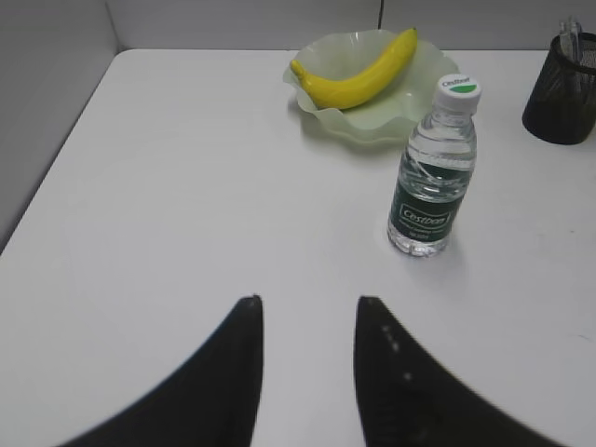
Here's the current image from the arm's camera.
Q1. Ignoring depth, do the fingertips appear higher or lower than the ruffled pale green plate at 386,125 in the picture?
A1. lower

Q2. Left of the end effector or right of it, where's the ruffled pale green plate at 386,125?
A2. right

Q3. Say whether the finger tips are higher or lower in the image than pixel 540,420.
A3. higher

